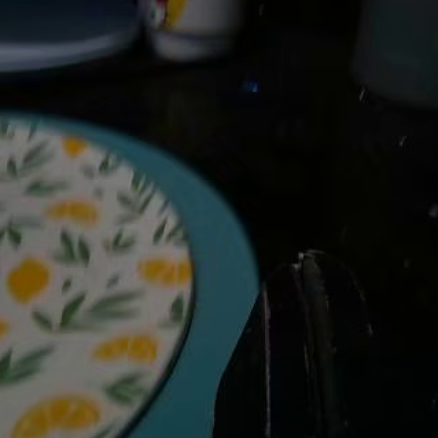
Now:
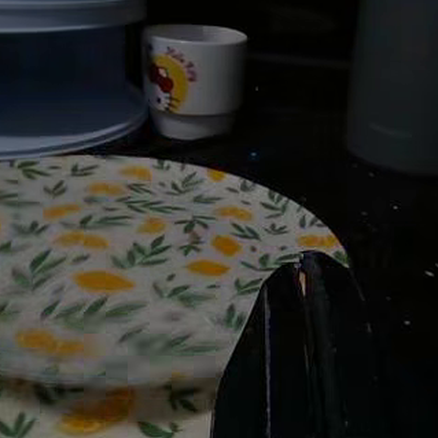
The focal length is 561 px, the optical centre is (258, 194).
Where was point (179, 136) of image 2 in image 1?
[173, 57]
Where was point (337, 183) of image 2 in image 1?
[340, 113]
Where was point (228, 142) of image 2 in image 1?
[226, 64]
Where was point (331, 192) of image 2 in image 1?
[334, 123]
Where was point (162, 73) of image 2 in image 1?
out of view
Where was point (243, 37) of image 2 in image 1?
out of view
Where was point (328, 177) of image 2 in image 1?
[332, 107]
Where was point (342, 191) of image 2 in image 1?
[346, 122]
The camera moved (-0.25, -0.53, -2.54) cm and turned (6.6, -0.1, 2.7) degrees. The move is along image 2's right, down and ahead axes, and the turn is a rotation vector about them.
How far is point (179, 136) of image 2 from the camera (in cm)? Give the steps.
Match in image 1: (173, 57)
Lens distortion: small
Corrected for the turn = (173, 57) rotated by (-6.6, 0.1, -2.7) degrees = (171, 128)
Parallax in x = 171 − 179 = -8 px, too small to triangulate
Depth by eye ≈ 45.2 cm
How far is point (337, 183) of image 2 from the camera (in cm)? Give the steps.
Match in image 1: (340, 113)
Lens distortion: small
Corrected for the turn = (340, 113) rotated by (-6.6, 0.1, -2.7) degrees = (338, 174)
Parallax in y = 174 − 183 = -9 px, too small to triangulate
Depth by eye ≈ 41.0 cm
